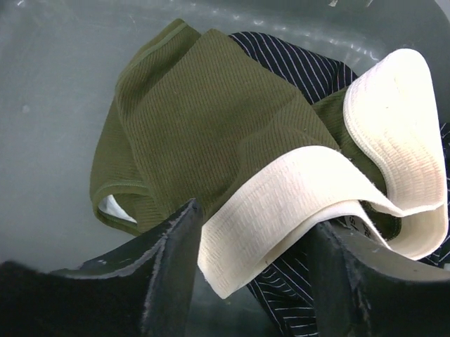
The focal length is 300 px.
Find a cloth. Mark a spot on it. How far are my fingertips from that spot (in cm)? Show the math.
Where the fingertips would meet: pixel (251, 208), depth ≈ 14.9 cm
Cloth: pixel (233, 145), depth ≈ 16.2 cm
Ahead = object depth − fingertip depth = 16.2 − 14.9 = 1.3 cm
Right of the fingertips ≈ -1.0 cm
Down from the fingertips ≈ -3.1 cm
Total distance = √(ahead² + right² + down²) = √(1.3² + (-1.0)² + (-3.1)²) = 3.5 cm
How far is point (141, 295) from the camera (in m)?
0.069
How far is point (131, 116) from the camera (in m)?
0.176
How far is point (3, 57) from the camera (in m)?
0.237
